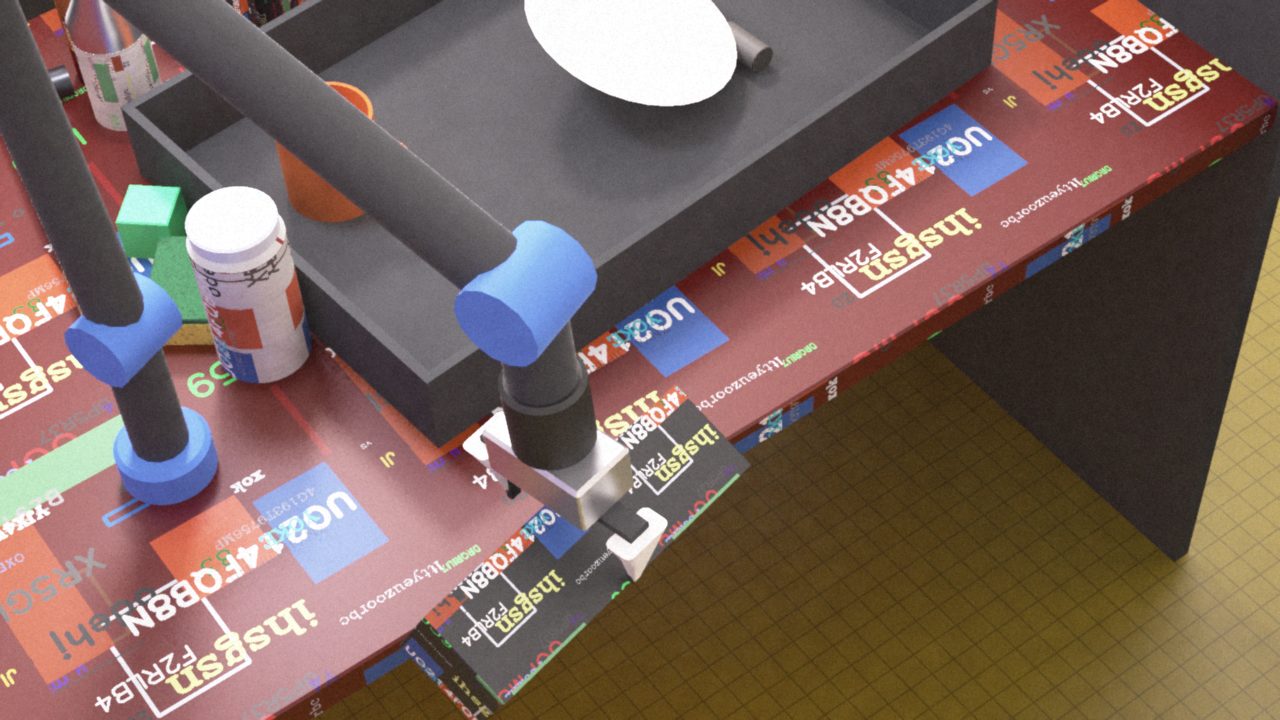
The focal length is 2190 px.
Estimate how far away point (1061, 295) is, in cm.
223.6
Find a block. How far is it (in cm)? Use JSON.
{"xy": [150, 218], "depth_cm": 172.3}
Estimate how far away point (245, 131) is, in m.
1.840
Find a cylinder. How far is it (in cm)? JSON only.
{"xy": [750, 49], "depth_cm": 184.7}
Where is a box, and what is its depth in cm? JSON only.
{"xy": [566, 565], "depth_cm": 131.9}
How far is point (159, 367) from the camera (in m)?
1.512
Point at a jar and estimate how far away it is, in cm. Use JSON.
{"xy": [248, 284], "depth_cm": 157.3}
